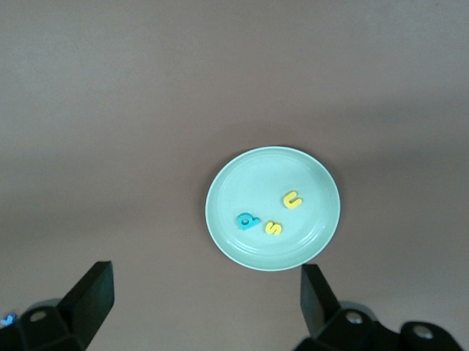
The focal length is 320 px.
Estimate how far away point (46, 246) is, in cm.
51.3
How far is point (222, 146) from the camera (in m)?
0.47
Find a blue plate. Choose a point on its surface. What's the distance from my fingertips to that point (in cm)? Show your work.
Where the fingertips would meet: pixel (210, 270), depth ~ 16.4 cm
Blue plate: pixel (254, 182), depth ~ 47.9 cm
Ahead = object depth - fingertip depth = 47.9 - 16.4 = 31.5 cm
Right of the fingertips ~ 4.5 cm
Down from the fingertips ~ -1.8 cm
Distance = sqrt(ahead**2 + right**2 + down**2) = sqrt(31.5**2 + 4.5**2 + (-1.8)**2) = 31.9 cm
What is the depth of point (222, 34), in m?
0.43
